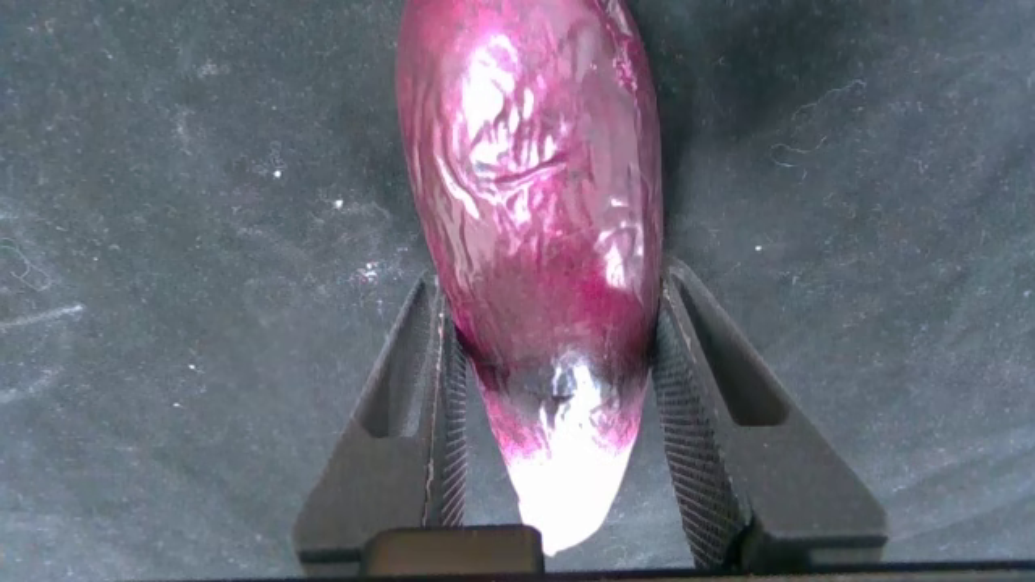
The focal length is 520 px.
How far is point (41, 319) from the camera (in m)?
0.12
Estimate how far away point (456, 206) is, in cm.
8.2
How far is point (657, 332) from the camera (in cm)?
10.5
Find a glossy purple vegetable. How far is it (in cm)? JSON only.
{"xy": [534, 178], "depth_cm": 7.8}
